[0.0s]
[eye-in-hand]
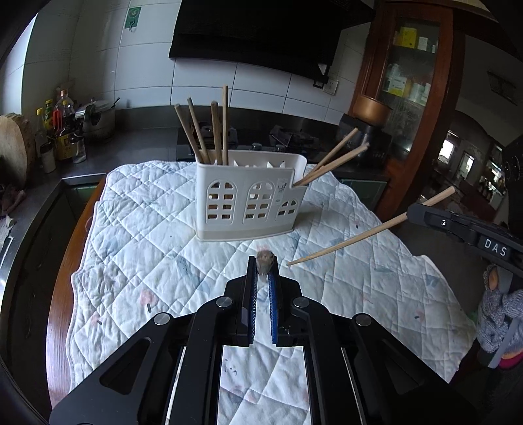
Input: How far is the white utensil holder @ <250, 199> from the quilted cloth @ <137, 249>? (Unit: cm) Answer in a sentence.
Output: It comes to 20.9 centimeters.
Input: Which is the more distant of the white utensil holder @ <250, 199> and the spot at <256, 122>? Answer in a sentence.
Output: The farther one is the spot at <256, 122>.
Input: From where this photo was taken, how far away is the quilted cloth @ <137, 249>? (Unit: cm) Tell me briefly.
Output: 28.6 centimeters, roughly.
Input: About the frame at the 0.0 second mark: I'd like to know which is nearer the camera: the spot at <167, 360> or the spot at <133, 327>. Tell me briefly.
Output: The spot at <167, 360>.
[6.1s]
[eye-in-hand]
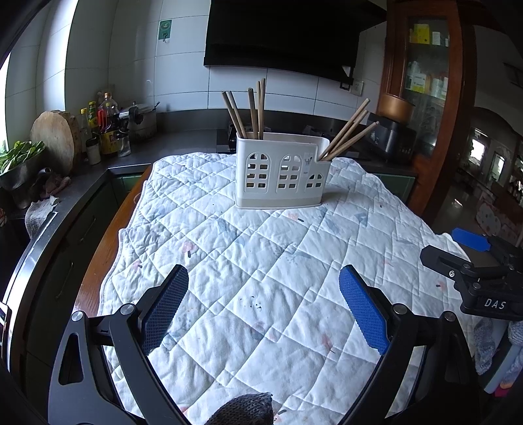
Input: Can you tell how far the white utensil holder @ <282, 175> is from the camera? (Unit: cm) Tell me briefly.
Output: 37.7 centimeters.
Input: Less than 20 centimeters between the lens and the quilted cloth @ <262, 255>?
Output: no
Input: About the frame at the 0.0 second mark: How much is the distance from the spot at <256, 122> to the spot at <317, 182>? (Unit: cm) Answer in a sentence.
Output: I'd say 66.1 centimeters.
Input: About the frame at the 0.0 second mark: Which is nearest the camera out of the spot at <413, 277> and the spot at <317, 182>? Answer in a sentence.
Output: The spot at <413, 277> is closer.
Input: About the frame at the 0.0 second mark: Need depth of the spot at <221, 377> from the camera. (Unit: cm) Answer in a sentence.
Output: It's roughly 16.8 centimeters from the lens.
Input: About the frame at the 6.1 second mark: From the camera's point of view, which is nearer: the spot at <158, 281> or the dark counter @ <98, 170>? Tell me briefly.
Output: The spot at <158, 281>.
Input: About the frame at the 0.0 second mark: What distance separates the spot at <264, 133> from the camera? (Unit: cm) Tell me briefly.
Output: Estimated at 105.7 centimeters.
